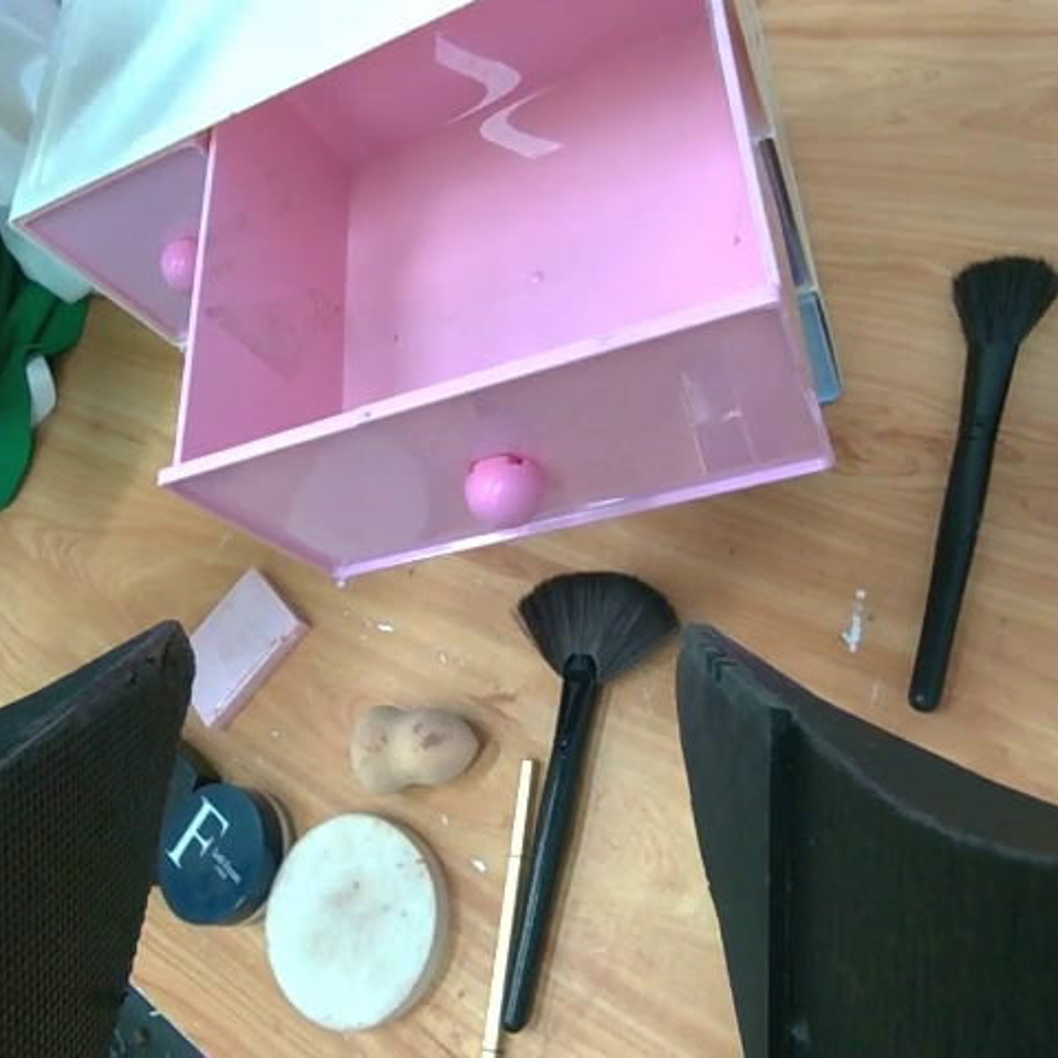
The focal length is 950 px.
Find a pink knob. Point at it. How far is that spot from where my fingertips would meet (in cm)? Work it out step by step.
Where the fingertips would meet: pixel (435, 648), depth ≈ 14.9 cm
Pink knob: pixel (505, 479), depth ≈ 22.5 cm
Ahead = object depth − fingertip depth = 22.5 − 14.9 = 7.6 cm
Right of the fingertips ≈ 1.3 cm
Down from the fingertips ≈ -3.0 cm
Distance = √(ahead² + right² + down²) = √(7.6² + 1.3² + (-3.0)²) = 8.3 cm
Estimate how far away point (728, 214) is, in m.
0.27
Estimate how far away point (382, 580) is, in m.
0.49
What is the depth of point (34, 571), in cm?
61.7
